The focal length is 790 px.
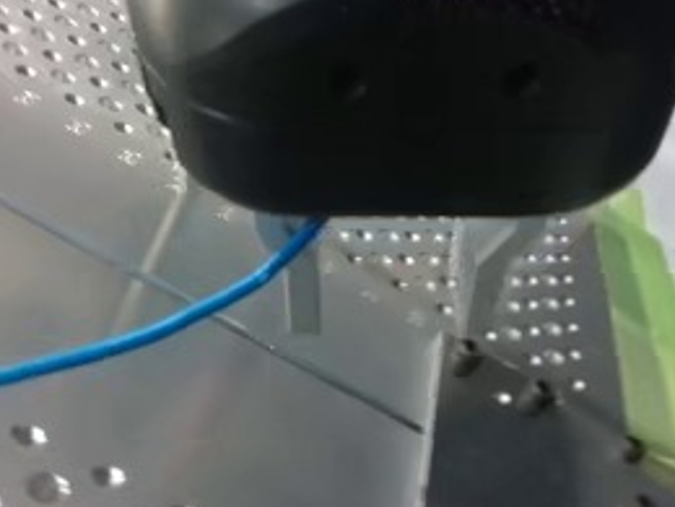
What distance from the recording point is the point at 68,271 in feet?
0.743

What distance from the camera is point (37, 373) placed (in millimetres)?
191

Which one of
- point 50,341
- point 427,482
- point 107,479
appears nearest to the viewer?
point 107,479

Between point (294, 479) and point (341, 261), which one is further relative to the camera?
point (341, 261)

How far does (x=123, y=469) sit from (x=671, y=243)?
1.321 ft

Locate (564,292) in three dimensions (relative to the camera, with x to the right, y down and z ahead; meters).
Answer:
(0.106, 0.018, 0.369)

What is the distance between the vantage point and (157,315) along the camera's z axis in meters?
0.230

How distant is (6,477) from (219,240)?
0.392 feet

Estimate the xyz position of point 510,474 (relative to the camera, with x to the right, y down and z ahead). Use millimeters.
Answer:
(54, 69, 246)

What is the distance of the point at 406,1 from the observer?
0.075 metres

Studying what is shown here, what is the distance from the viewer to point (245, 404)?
8.66 inches

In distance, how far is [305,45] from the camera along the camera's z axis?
0.077m

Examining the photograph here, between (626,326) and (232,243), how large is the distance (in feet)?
0.663

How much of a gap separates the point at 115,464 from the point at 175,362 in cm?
3.9

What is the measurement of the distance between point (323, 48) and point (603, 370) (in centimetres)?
28.6

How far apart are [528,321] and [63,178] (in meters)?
0.192

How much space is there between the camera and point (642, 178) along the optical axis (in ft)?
1.870

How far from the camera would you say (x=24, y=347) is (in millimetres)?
199

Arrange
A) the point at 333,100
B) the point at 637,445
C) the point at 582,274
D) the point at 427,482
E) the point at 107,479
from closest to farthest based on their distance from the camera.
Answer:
the point at 333,100, the point at 107,479, the point at 427,482, the point at 637,445, the point at 582,274

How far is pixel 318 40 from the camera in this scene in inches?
3.02

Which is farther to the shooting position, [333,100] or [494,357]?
[494,357]

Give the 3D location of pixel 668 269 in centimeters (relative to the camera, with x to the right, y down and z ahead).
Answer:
(18.8, 0.9, 45.2)

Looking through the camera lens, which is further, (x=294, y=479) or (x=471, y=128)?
(x=294, y=479)
